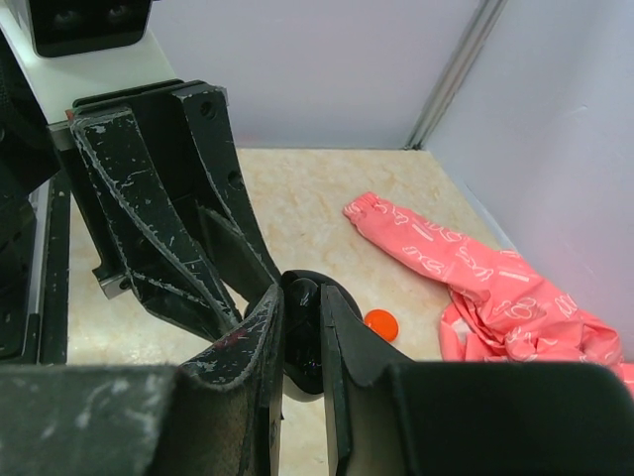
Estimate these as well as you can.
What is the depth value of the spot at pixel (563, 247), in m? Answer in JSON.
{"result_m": 0.649}
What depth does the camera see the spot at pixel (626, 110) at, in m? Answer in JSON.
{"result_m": 0.548}
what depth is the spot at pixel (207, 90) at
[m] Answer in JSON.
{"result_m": 0.169}
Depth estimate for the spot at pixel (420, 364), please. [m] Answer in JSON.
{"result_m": 0.034}
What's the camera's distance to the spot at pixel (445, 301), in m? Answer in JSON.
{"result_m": 0.600}
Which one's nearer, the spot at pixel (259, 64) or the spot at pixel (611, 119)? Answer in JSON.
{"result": "spot at pixel (611, 119)"}
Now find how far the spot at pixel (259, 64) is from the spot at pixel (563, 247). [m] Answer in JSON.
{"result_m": 0.606}
